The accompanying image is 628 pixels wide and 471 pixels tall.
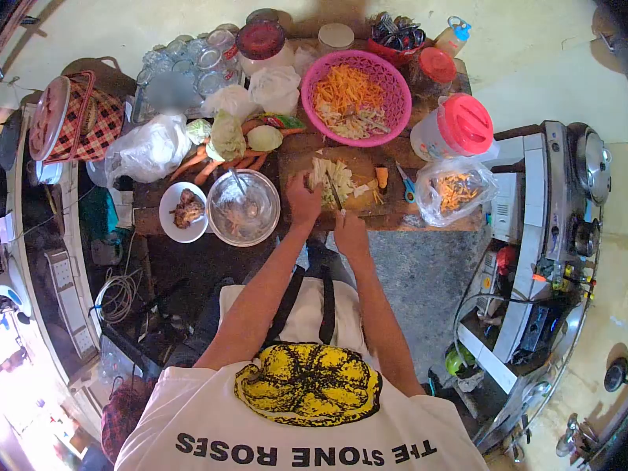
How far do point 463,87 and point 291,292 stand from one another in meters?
0.786

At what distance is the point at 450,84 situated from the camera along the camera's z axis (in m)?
0.469

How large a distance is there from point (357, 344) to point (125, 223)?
1398 mm

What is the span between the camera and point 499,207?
123.8 centimetres

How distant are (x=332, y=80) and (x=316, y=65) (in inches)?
2.37

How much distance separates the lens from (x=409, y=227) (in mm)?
618

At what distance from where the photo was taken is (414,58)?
455 millimetres

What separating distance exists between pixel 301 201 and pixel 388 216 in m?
0.234

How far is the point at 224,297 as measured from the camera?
49.2cm

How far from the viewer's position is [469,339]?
132.5cm

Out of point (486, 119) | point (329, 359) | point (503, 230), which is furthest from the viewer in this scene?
point (503, 230)

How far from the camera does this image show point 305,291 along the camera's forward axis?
0.474m

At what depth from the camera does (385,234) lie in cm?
135.0

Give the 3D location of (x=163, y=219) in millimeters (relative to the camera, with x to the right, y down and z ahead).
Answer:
(-397, -42, 552)

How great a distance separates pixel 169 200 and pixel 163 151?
14.5 cm

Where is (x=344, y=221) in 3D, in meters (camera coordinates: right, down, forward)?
(0.066, -0.029, 0.519)

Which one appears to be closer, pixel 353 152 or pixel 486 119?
pixel 486 119

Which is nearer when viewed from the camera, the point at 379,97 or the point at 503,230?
the point at 379,97

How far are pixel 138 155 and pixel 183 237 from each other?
250 mm

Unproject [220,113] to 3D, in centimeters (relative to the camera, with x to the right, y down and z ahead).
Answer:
(-20.5, -27.2, 45.9)

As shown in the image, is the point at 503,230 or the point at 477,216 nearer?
the point at 477,216

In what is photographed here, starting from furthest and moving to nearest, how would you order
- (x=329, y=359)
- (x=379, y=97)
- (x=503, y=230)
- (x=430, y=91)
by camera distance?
(x=503, y=230) → (x=379, y=97) → (x=430, y=91) → (x=329, y=359)

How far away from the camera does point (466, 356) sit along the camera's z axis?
51.60 inches
